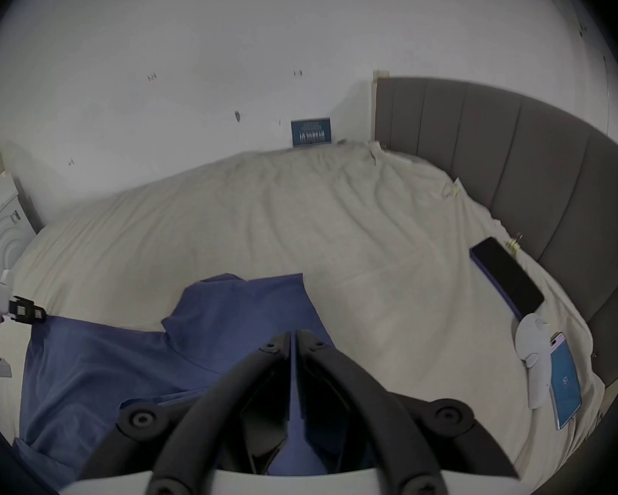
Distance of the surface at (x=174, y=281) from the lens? 299 mm
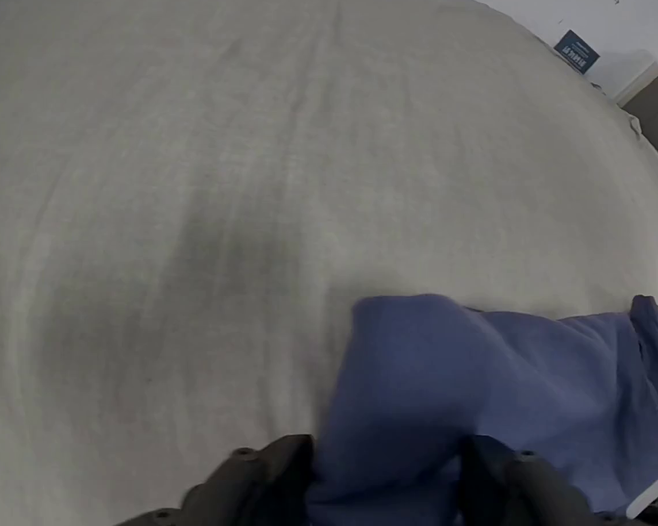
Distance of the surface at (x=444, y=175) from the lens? 199 mm
